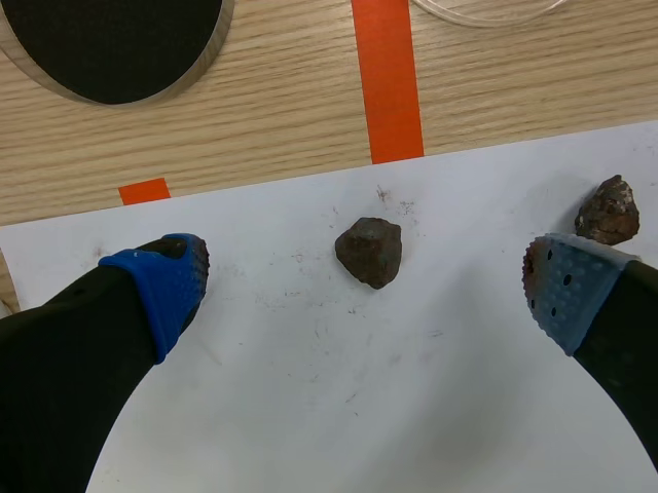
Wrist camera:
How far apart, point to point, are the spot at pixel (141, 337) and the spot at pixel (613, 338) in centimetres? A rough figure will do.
10 cm
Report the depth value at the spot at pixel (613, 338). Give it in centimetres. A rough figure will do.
8 cm
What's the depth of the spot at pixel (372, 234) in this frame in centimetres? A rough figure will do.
14 cm
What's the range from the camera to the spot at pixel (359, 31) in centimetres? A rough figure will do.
14 cm
